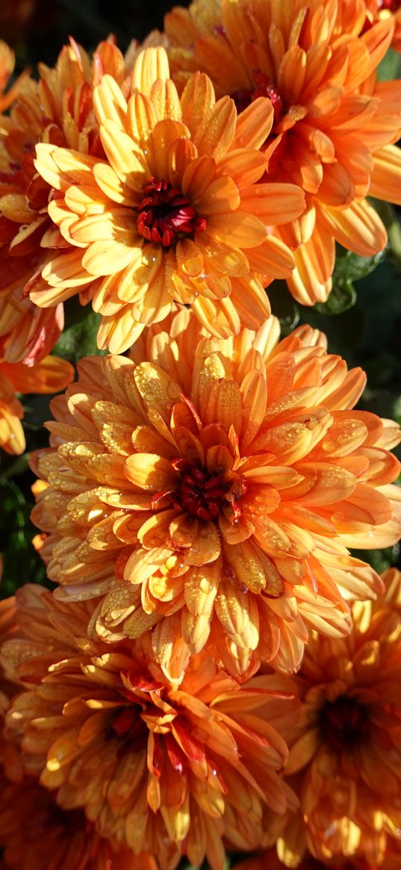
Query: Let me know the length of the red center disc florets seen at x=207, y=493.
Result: about 1.2 cm
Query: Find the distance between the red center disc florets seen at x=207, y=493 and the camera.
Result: about 22.6 cm
